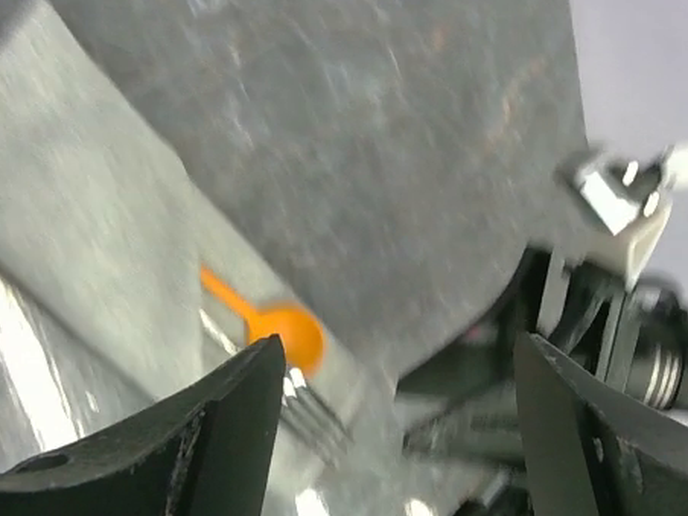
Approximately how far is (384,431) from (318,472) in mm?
89

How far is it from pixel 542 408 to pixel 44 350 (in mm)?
221

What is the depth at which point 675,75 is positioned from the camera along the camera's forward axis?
0.615 m

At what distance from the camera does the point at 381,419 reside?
1.375ft

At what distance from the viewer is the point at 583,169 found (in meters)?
0.276

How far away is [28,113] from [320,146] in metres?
0.176

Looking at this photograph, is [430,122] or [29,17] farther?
[430,122]

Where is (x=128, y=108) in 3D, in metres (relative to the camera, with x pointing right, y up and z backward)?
(-0.091, 0.064, -0.266)

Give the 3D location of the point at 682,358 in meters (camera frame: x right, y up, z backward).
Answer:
(0.169, -0.050, -0.279)

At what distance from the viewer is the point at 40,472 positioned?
0.069m

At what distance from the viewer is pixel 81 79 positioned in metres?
0.248

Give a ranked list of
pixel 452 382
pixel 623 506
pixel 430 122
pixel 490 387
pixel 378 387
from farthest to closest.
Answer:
pixel 430 122 > pixel 378 387 > pixel 452 382 > pixel 490 387 > pixel 623 506

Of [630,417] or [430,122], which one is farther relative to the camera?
[430,122]

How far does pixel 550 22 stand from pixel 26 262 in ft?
1.787

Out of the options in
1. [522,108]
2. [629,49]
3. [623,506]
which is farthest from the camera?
[629,49]

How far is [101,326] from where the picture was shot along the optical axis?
0.268 metres

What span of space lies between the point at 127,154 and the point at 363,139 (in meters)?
0.177

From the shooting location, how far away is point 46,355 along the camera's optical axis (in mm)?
265

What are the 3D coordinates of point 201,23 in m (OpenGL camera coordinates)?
(-0.072, 0.120, -0.317)

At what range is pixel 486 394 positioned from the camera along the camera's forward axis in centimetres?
27.6

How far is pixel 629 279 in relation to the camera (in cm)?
26.8

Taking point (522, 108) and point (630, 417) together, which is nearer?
point (630, 417)

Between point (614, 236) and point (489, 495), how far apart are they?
343 mm
